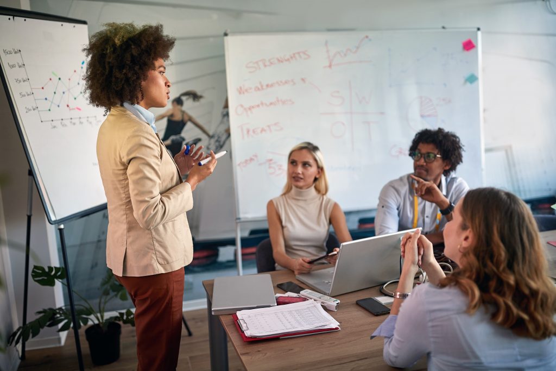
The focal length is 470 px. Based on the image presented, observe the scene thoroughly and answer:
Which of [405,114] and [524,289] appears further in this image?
[405,114]

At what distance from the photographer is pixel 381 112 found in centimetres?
334

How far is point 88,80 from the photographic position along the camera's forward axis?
69.2 inches

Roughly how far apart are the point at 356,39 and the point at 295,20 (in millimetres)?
452

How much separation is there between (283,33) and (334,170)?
3.25 feet

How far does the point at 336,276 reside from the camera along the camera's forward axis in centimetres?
159

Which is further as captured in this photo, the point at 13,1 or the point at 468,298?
the point at 13,1

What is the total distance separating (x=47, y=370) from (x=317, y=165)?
1.81 metres

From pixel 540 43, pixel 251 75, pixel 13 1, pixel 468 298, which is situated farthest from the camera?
pixel 540 43

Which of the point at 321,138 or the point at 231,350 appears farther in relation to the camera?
the point at 321,138

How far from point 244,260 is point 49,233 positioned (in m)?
1.33

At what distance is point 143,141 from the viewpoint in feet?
5.10

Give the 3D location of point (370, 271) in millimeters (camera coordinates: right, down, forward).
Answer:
(326, 302, 1663)

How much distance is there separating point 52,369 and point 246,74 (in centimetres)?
206

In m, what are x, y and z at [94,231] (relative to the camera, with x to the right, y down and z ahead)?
(-1.23, 0.31, 3.15)

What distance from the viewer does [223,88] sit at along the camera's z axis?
327 cm

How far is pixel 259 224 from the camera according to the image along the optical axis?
344 centimetres

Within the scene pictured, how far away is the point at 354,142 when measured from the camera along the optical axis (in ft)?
10.9

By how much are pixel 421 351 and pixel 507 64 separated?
329 centimetres

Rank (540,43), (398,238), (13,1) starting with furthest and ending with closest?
(540,43) → (13,1) → (398,238)

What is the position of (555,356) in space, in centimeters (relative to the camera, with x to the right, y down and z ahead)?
(64, 40, 109)

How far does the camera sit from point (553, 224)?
103 inches

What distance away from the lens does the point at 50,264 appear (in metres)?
2.79
